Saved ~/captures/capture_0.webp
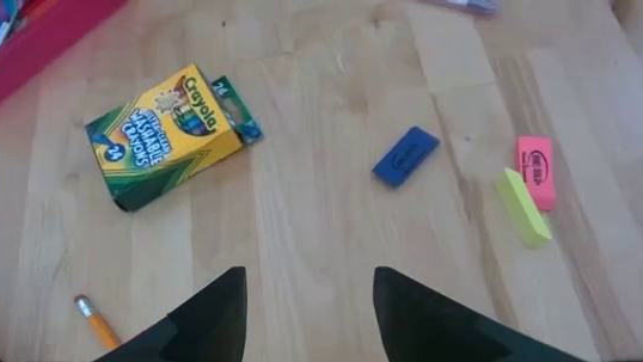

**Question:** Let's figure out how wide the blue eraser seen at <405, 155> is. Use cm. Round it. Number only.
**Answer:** 2

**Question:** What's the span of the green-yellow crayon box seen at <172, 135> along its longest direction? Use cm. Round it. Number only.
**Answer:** 11

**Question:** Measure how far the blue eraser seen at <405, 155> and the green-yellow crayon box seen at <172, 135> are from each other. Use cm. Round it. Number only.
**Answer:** 16

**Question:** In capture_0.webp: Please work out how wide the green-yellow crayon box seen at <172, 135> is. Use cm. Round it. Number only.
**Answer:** 7

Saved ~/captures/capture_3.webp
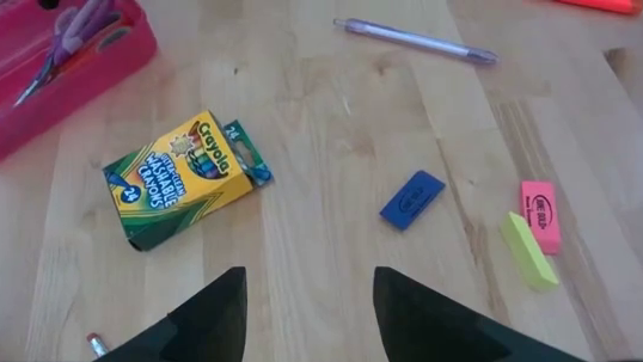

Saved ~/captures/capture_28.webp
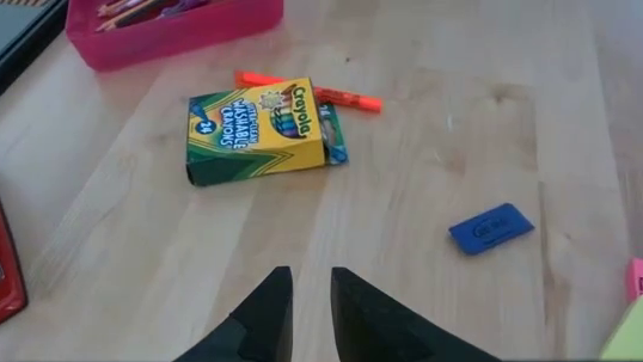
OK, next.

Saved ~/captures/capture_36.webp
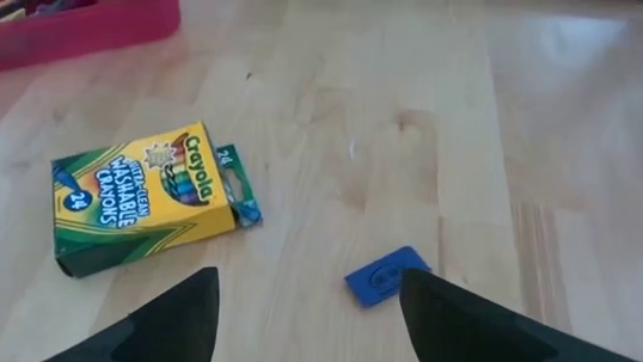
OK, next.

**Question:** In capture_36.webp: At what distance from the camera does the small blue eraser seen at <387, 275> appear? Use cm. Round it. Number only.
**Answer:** 22

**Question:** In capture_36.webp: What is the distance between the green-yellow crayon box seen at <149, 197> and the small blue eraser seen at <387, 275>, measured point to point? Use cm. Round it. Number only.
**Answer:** 15

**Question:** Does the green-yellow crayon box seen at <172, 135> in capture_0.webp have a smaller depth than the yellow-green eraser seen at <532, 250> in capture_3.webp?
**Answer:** no

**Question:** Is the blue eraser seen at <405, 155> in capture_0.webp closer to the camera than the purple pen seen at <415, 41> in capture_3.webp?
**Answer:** yes

